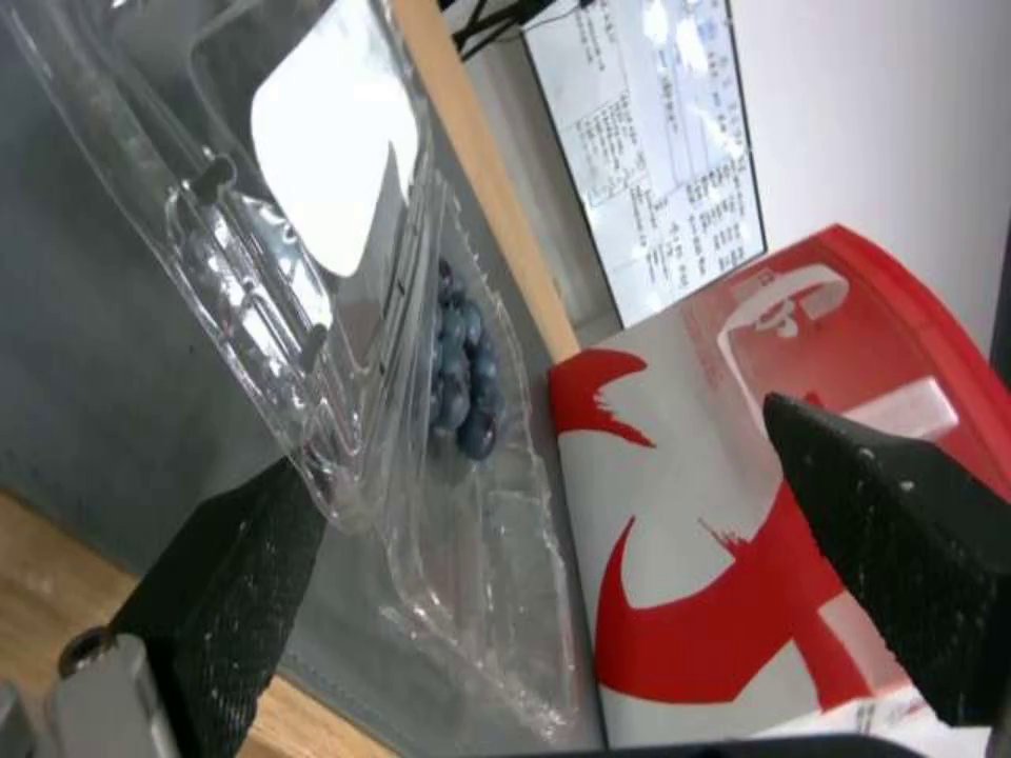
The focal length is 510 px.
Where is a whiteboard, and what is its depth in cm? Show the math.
Pixel: (637, 75)
Opposite edges: (570, 170), (744, 111)
Apparent size = √((744 - 570)² + (170 - 111)²) = 184 px
Physical size ≈ 89.9 cm
Distance from the camera = focal length × physical size / apparent size = 510 × 89.9 / 184 = 249.2 cm
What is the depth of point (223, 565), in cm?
7.5
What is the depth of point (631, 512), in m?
0.399
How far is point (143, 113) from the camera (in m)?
0.131
